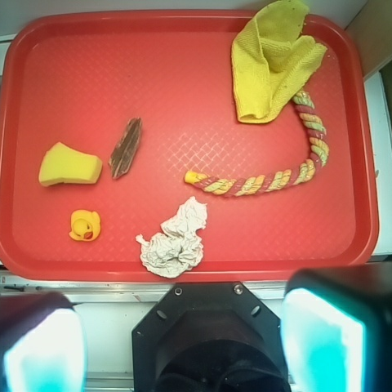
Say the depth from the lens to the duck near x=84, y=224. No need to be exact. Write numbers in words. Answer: twenty-six centimetres
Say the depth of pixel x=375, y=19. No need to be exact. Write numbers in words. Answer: twenty-nine centimetres
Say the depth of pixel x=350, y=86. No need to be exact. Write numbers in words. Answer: thirty-one centimetres
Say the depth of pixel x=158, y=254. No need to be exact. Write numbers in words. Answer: twenty-five centimetres
